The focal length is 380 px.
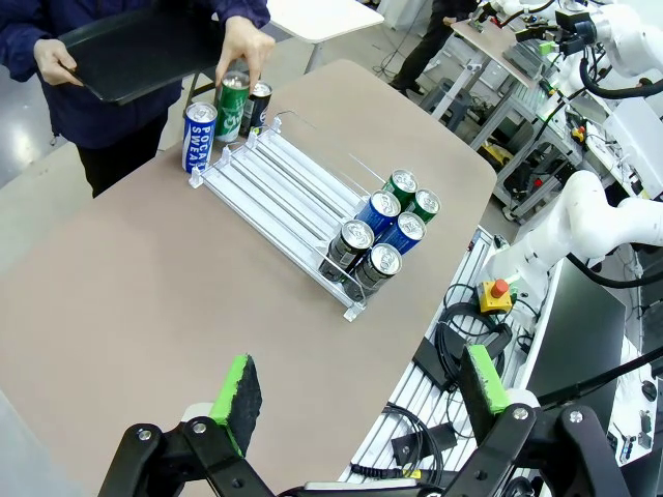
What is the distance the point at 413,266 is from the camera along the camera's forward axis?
73.0 centimetres

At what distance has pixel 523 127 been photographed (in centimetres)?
236.2

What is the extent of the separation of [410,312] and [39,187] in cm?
171.8

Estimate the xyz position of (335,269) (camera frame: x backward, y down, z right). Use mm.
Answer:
(-605, 27, 7)

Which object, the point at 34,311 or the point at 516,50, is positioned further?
the point at 516,50

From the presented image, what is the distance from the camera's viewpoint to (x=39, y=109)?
1.552 metres

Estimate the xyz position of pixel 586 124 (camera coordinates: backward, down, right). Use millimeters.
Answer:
(-1872, -807, 1607)

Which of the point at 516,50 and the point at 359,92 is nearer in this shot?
the point at 359,92

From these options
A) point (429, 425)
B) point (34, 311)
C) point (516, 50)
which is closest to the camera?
point (34, 311)

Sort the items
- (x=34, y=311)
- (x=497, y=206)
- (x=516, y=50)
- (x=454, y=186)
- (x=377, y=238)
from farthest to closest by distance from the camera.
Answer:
(x=497, y=206), (x=516, y=50), (x=454, y=186), (x=377, y=238), (x=34, y=311)

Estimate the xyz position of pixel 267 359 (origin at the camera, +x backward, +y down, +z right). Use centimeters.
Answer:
(-54.0, 15.9, -9.4)

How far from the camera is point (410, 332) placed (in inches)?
25.68

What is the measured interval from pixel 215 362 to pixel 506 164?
2.451 metres

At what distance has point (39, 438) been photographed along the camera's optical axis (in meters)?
0.354

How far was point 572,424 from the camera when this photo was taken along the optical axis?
0.082m

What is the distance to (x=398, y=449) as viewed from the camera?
671 mm

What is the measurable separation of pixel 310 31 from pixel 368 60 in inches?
76.56

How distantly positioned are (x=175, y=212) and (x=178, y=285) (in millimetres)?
134

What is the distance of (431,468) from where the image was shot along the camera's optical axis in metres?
0.657

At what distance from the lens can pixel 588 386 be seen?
53.9cm

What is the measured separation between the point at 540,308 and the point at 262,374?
855 mm

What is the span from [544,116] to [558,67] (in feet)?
1.924
